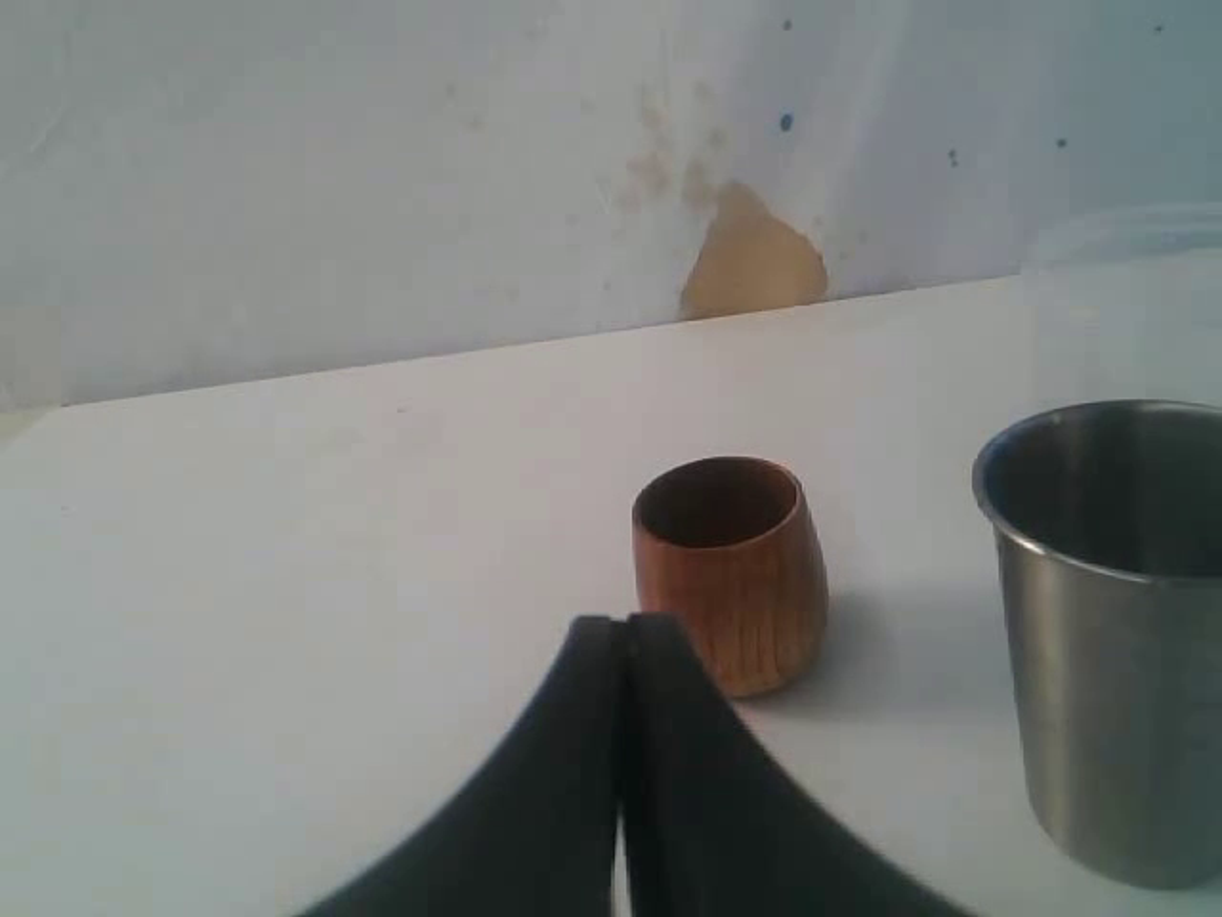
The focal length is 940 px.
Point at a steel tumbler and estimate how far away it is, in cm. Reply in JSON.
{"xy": [1117, 631], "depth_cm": 22.2}
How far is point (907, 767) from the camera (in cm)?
31.5
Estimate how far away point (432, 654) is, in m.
0.418
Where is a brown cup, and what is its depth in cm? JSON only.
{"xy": [732, 570], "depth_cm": 32.2}
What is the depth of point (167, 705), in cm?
42.0
